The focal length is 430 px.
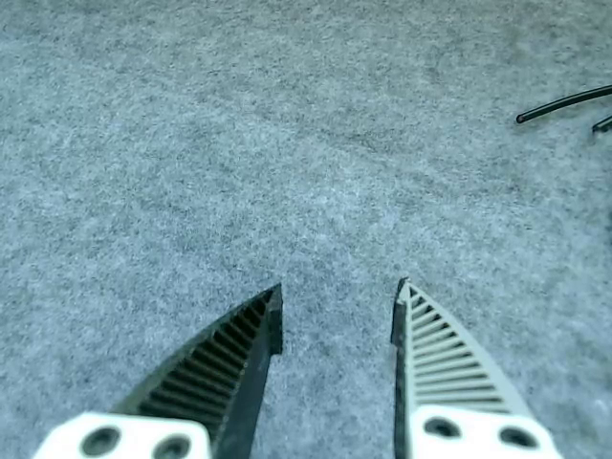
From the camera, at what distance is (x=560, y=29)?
8.53 inches

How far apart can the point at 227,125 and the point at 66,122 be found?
0.302 feet

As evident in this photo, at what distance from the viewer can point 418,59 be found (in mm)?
220

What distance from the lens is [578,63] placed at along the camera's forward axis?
205 mm

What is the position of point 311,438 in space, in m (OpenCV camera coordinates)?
(0.001, 0.070, 0.147)

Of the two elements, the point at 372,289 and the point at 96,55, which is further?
the point at 96,55

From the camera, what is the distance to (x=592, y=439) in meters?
0.14

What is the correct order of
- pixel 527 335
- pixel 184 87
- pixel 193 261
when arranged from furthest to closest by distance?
pixel 184 87
pixel 193 261
pixel 527 335

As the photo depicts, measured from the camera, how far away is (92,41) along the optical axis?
0.27m

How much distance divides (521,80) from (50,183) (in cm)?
23.5

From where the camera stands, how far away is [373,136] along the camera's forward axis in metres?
0.20

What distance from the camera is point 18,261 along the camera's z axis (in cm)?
19.8

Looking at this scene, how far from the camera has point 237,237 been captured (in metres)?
0.19

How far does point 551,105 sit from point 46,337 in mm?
238

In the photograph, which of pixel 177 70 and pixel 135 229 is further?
pixel 177 70

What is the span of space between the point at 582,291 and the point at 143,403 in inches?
5.94

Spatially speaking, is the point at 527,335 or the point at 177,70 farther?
the point at 177,70

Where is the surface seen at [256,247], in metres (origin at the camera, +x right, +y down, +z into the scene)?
(-0.022, 0.006, 0.184)

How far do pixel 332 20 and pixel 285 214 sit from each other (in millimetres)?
126

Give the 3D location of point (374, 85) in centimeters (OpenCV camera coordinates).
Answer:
(3.4, -7.4, 21.7)

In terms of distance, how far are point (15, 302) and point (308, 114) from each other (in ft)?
0.52

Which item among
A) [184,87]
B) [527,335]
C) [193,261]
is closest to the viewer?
[527,335]

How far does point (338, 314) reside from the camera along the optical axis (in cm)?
16.5
